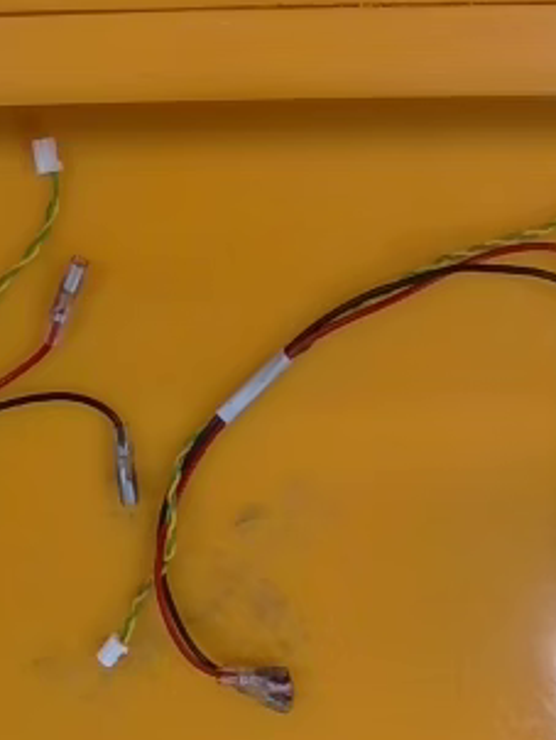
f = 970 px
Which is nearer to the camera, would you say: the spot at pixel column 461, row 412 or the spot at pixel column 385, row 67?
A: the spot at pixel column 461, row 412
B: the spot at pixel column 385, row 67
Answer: B
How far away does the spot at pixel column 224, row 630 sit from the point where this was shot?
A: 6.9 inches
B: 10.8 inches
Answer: B
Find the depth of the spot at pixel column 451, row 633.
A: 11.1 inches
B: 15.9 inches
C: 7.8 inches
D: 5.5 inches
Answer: A
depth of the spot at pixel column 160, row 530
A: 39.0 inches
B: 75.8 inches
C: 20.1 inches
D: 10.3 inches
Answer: D
